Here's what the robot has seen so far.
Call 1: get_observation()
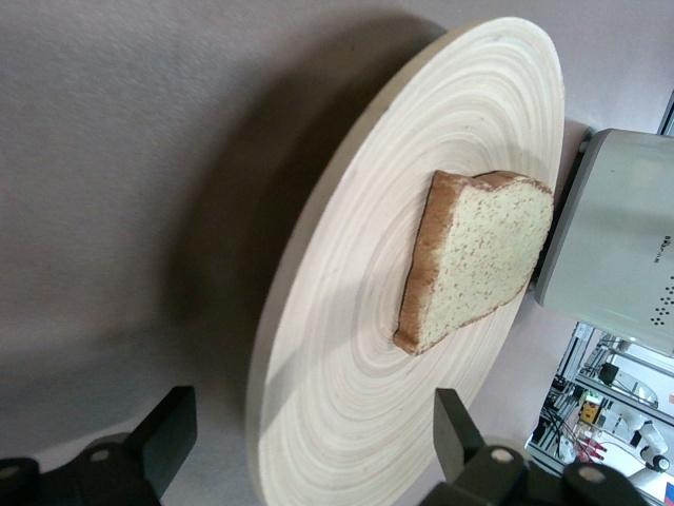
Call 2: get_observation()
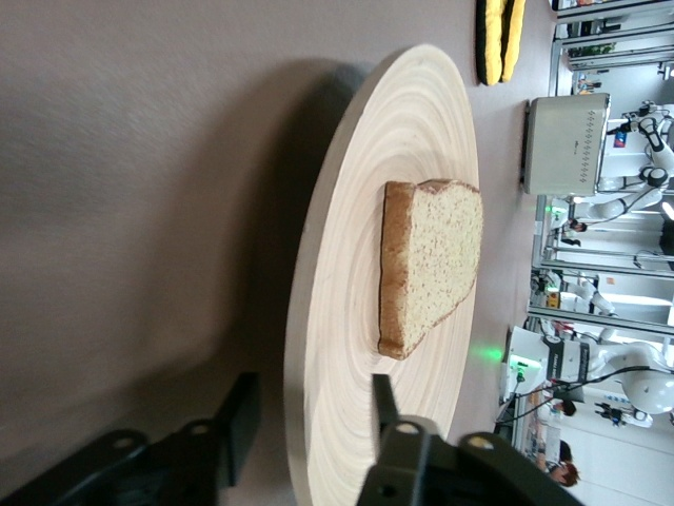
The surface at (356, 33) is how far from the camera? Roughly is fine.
24 cm

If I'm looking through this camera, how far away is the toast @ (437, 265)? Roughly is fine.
30 cm

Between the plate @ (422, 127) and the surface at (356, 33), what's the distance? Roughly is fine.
7 cm

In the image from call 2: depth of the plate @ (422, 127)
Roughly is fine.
27 cm

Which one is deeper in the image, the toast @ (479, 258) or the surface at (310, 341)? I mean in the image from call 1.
the toast @ (479, 258)

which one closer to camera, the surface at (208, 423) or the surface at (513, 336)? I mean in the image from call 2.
the surface at (208, 423)

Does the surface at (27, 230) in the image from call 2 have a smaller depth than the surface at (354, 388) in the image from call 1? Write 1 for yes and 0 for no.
1

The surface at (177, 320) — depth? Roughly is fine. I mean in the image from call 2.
15 cm

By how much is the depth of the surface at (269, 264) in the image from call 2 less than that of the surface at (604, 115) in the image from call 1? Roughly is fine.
35 cm

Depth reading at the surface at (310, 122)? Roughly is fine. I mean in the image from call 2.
21 cm

